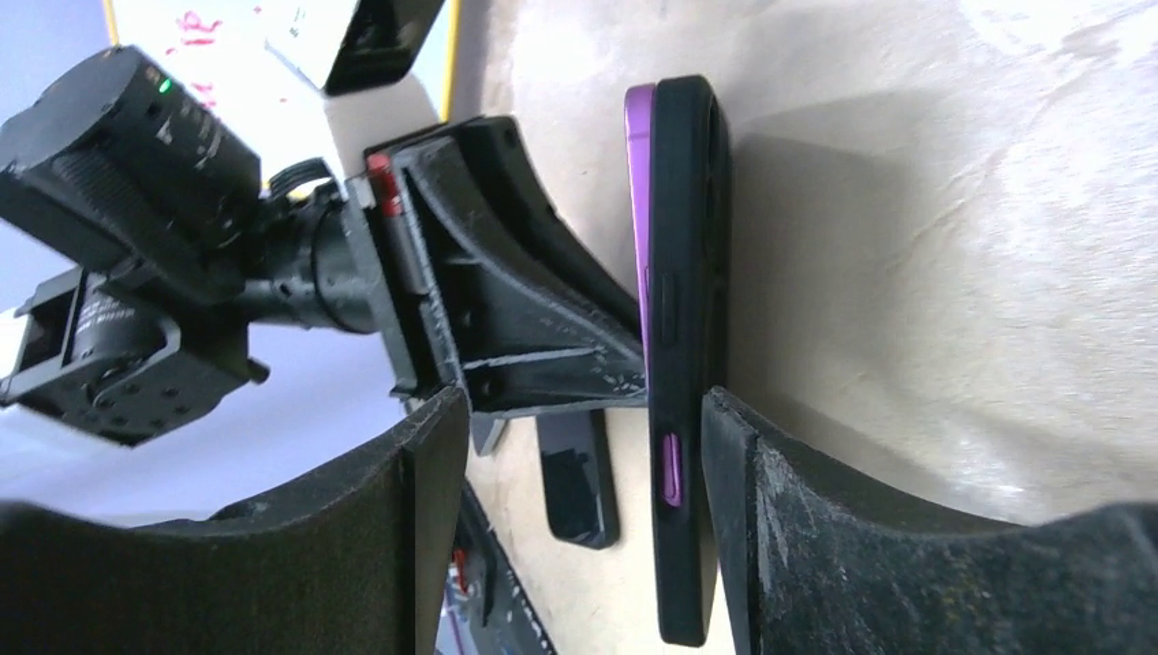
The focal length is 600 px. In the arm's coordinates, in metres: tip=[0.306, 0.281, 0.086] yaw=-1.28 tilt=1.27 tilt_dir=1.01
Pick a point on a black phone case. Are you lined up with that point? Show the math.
Black phone case: at (688, 126)
Going straight down, the gripper lands at: (802, 377)
Gap right in the image: about 0.011 m (as if seen from straight overhead; perspective puts the point's pixel left of the landing spot)
Gap up in the image: about 0.066 m
Image right, in the arm's axes = (cos(yaw), sin(yaw)) = (cos(-1.28), sin(-1.28)) = (0.287, -0.958)
Image up, in the arm's axes = (-sin(yaw), cos(yaw)) = (0.958, 0.287)
Move = gap right * image right + gap up * image up = 0.011 * (0.287, -0.958) + 0.066 * (0.958, 0.287) = (0.066, 0.008) m
Target = tip + move = (0.306, 0.281) + (0.066, 0.008) = (0.372, 0.289) m
Distance to move = sqrt(0.066^2 + 0.008^2) = 0.066 m
Lined up (within 0.02 m)? 0.066 >= 0.02, so no
